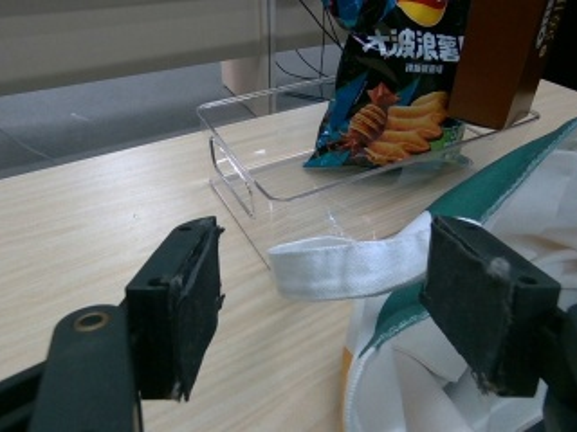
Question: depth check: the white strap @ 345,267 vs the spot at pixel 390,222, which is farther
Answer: The spot at pixel 390,222, it's more distant.

